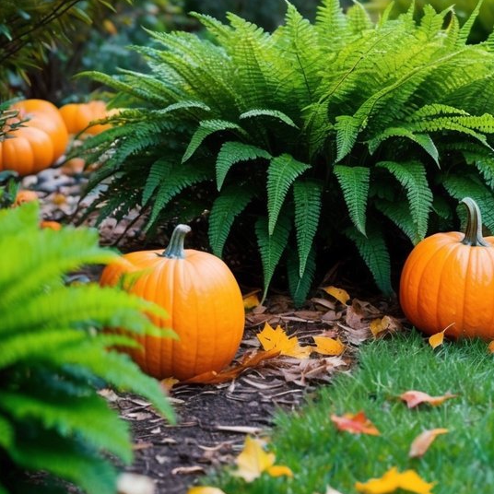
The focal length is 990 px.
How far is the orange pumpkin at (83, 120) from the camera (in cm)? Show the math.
Edge pixels: (59, 111), (108, 111)
True size ≈ 27.4 cm
Size in the image = 108 - 59 = 49 px
Distance = focal length * true size / size in the image = 990 * 27.4 / 49 = 553.6 cm
